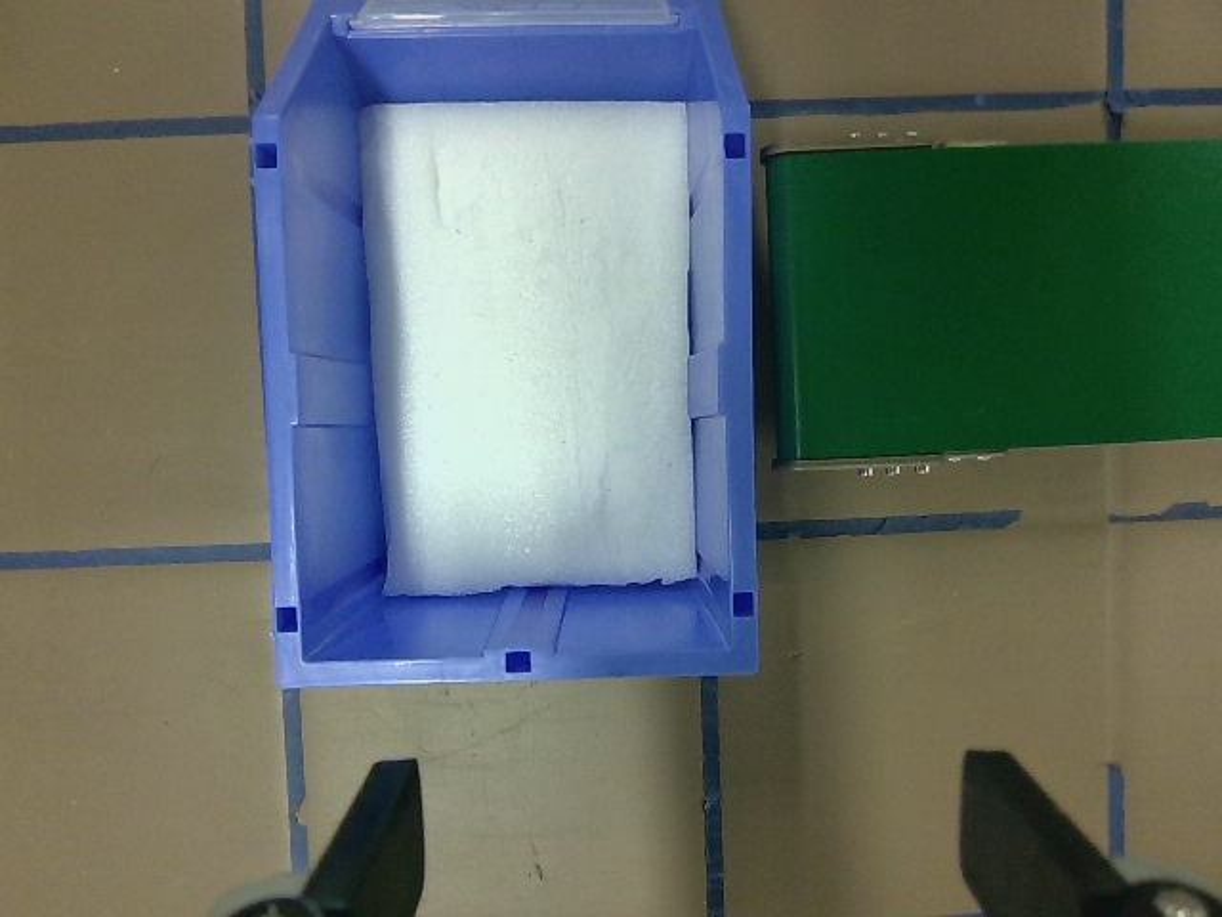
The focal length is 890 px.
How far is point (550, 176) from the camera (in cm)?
46.8
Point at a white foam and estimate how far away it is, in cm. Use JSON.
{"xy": [527, 220], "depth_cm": 46.8}
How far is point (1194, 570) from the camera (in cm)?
52.1
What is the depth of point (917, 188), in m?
0.432
